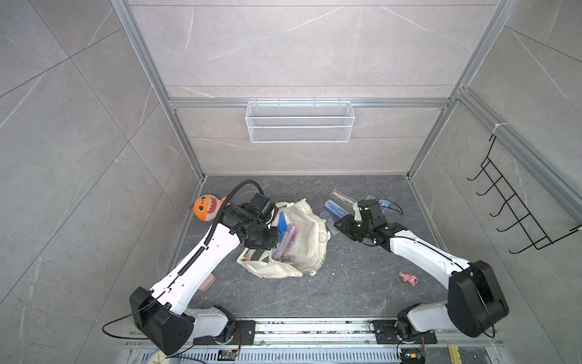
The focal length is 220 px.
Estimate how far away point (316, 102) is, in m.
0.91
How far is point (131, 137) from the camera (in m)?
0.75
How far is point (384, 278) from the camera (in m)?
0.87
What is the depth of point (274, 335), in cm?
76.1
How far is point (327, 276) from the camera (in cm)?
88.0
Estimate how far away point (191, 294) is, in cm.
42.9
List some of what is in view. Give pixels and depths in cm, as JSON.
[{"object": "small pink toy figure", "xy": [409, 278], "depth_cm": 84.2}, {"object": "white wire mesh basket", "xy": [293, 127], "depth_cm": 100.7}]
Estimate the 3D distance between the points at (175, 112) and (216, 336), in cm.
88.8
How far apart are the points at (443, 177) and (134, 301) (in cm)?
118.3
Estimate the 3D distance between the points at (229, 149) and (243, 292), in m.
0.70
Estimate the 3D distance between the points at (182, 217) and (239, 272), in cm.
43.8
